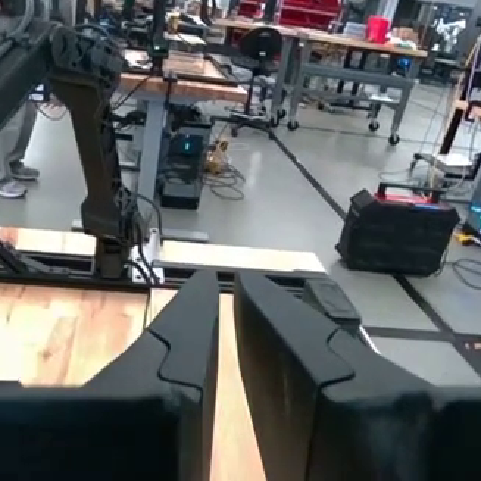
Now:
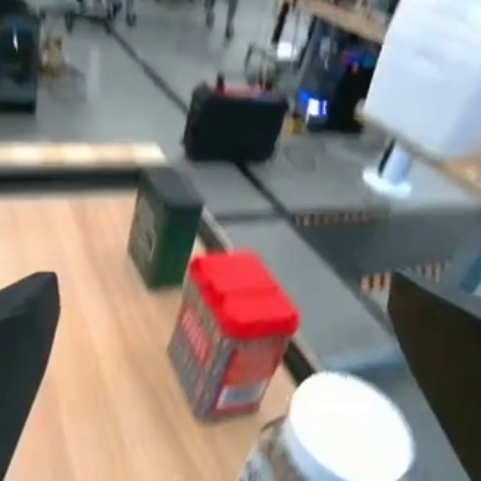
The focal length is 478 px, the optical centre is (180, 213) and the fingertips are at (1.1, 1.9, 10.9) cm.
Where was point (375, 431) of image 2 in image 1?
out of view
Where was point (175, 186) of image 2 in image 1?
[335, 298]
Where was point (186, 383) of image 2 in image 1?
out of view
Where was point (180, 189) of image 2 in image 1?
[339, 301]
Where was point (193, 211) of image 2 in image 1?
[352, 323]
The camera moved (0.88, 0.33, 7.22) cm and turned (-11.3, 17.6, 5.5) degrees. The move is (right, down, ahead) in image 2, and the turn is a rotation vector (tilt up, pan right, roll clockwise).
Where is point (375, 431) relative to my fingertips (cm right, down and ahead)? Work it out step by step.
In image 1: out of view, so can't triangulate
Depth by eye ~ 17.5 cm
Right of the camera = (x - centre x) * depth / focal length = (375 - 180) * 17.5 / 478 = 7.1 cm
Down from the camera = (y - centre y) * depth / focal length = (431 - 213) * 17.5 / 478 = 8.0 cm
From the fingertips = (right, down, depth) - fingertips = (7.1, 8.0, 17.5) - (1.1, 1.9, 10.9) = (6.0, 6.1, 6.6) cm
Between the fingers? no
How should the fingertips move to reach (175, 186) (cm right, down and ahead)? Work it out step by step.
In image 1: (335, 298)
Lens distortion: small, but the parallax is too slight for a reliable depth
Depth by eye ~ 35.2 cm
Right of the camera = (x - centre x) * depth / focal length = (175 - 180) * 35.2 / 478 = -0.4 cm
Down from the camera = (y - centre y) * depth / focal length = (186 - 213) * 35.2 / 478 = -2.0 cm
From the fingertips = (right, down, depth) - fingertips = (-0.4, -2.0, 35.2) - (1.1, 1.9, 10.9) = (-1.5, -3.9, 24.3) cm
Between the fingers? no
